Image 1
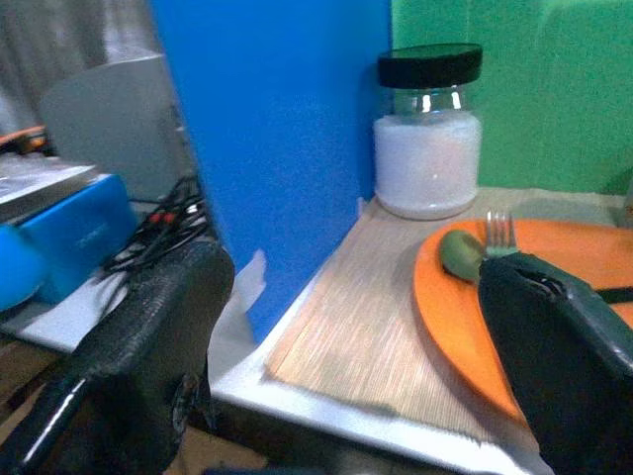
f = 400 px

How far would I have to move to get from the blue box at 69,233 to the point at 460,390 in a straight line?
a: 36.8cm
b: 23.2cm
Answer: a
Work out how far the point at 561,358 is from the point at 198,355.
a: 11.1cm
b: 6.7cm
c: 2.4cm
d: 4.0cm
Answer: b
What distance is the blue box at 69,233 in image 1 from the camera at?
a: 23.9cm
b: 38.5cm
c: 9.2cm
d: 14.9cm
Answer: b
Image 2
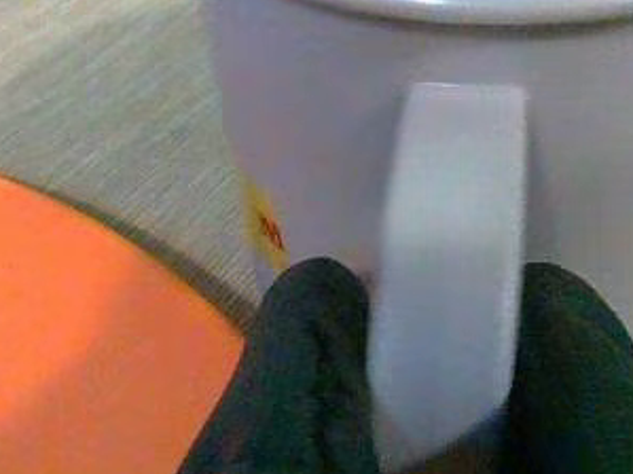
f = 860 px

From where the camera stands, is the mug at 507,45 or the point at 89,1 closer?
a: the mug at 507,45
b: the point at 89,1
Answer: a
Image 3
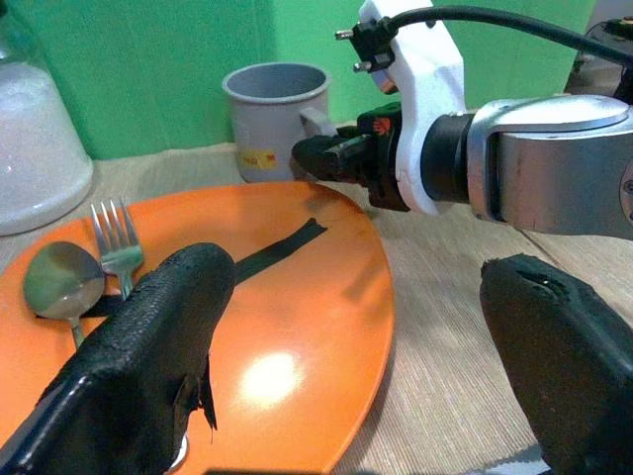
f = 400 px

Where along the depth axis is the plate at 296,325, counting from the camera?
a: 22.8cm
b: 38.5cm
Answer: a
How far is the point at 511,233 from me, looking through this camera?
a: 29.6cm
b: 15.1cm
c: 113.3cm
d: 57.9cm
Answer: a
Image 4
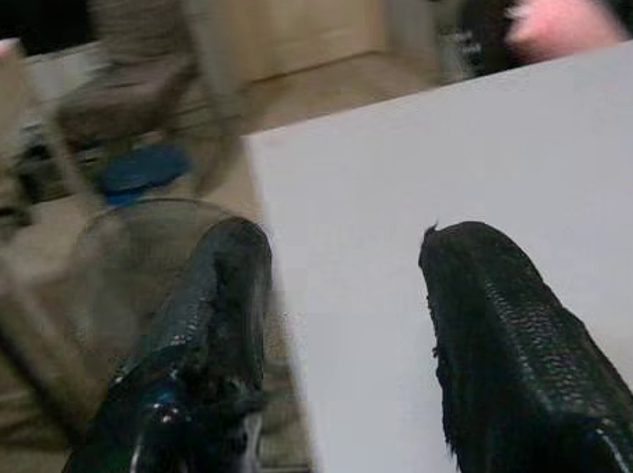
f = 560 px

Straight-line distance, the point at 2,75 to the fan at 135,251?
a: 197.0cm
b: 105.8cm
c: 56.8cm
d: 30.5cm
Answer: c
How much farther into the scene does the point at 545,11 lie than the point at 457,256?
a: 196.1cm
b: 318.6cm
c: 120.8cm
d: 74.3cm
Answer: d
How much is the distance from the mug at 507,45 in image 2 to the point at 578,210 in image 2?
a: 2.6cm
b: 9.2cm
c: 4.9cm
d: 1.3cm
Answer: a
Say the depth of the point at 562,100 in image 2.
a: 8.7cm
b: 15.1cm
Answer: a
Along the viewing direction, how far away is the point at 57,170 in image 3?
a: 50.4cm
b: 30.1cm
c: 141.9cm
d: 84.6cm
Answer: b
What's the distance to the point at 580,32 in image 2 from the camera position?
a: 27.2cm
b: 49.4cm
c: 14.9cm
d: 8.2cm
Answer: d
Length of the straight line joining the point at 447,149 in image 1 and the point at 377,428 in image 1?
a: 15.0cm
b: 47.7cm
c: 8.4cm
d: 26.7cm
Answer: d
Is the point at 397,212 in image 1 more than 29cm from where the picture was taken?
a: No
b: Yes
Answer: b
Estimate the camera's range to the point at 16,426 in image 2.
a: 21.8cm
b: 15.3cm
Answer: b
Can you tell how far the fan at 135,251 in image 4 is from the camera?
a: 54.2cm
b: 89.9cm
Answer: b
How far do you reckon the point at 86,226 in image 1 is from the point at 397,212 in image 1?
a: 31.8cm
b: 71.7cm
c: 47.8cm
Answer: a
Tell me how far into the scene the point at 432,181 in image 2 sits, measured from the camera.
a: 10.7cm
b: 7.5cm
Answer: b
